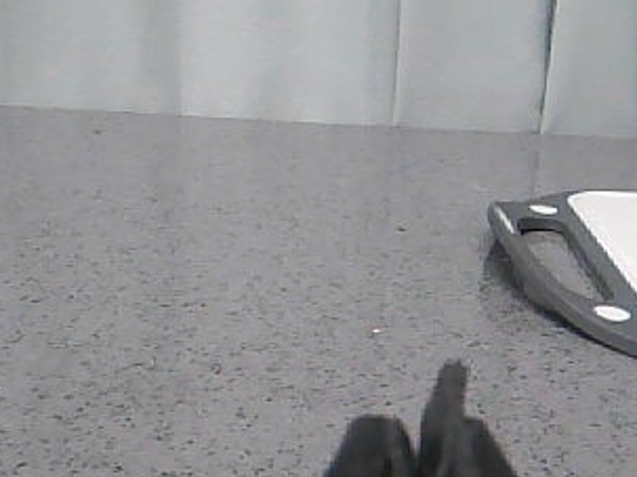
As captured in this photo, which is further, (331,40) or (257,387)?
(331,40)

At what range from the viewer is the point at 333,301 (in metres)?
0.45

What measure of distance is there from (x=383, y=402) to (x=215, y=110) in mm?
466

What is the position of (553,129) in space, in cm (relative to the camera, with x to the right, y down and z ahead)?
(18.3, -8.5, 79.0)

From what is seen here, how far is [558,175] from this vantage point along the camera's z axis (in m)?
0.67

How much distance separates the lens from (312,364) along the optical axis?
1.278 ft

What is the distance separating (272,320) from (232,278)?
0.05 metres

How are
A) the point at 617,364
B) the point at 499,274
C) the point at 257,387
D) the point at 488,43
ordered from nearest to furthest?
the point at 257,387 < the point at 617,364 < the point at 499,274 < the point at 488,43

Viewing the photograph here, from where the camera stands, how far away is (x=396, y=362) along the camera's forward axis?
0.39m

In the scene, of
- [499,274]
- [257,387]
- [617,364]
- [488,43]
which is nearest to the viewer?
[257,387]

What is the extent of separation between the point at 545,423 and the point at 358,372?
0.240ft

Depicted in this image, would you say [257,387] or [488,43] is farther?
[488,43]

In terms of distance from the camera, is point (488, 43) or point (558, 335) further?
point (488, 43)

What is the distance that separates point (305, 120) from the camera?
2.595 ft

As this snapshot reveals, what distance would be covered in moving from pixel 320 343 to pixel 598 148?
1.378 feet

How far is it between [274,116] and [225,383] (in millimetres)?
441

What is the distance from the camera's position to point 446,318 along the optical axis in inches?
17.08

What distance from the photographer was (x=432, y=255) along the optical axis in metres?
0.51

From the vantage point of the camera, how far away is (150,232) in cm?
53.0

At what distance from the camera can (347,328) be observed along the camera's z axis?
1.385ft

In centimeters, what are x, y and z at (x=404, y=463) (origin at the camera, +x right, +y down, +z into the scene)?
(0.9, 2.4, 11.1)

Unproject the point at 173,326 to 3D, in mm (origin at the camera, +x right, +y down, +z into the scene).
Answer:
(-58, 35, 421)

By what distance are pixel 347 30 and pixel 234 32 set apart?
0.08m
